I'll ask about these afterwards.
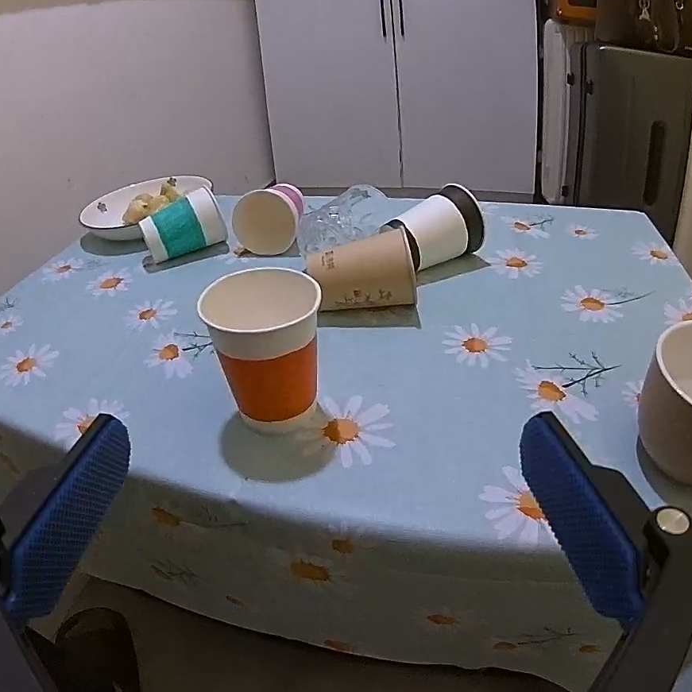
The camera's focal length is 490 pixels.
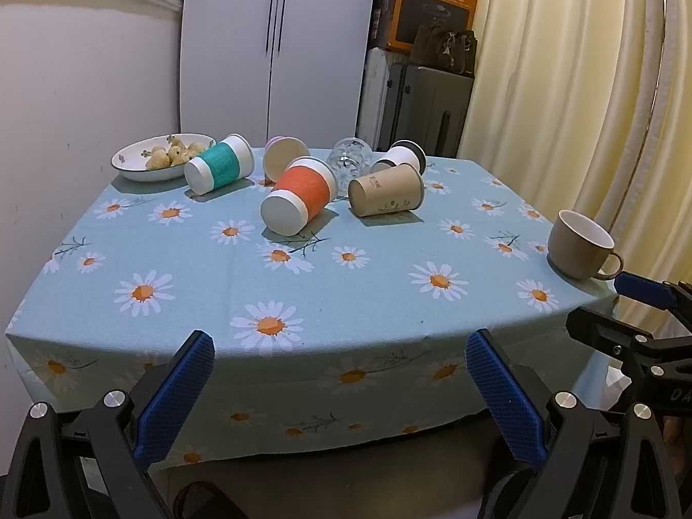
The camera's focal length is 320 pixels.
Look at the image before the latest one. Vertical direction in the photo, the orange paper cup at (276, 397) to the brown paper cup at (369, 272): up.
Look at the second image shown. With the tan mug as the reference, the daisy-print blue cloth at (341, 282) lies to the left in the picture.
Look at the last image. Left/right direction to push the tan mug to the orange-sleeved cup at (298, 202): left.
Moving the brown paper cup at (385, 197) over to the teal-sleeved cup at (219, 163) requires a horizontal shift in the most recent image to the left.
